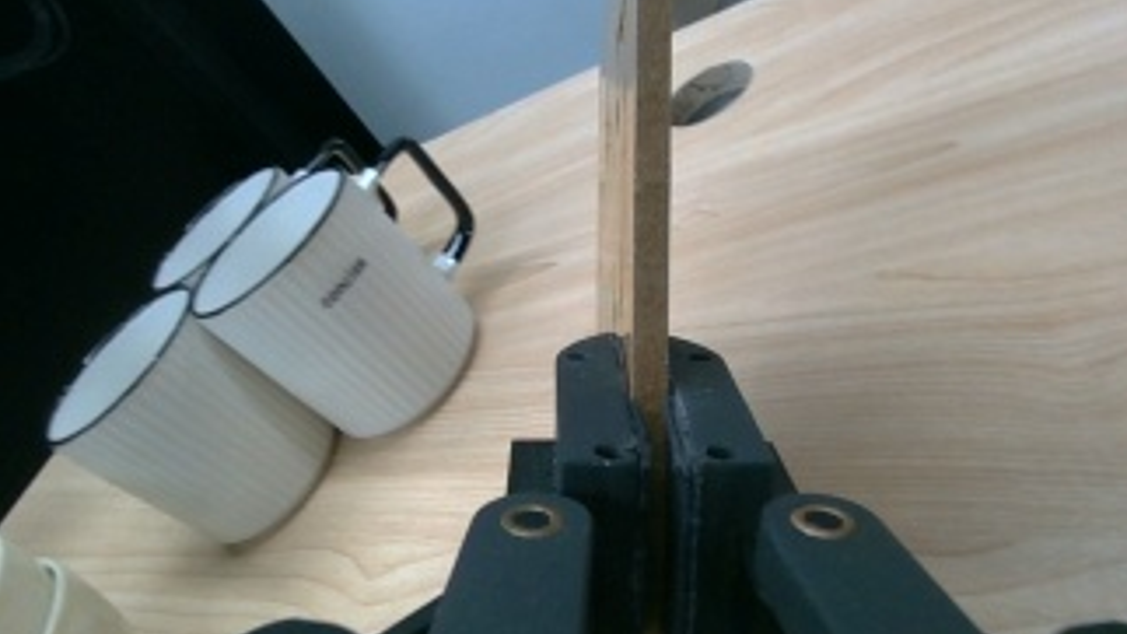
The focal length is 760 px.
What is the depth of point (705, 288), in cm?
29.1
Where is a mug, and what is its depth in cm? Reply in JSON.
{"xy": [327, 299], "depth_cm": 29.5}
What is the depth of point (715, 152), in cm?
34.7
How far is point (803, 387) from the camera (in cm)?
23.6
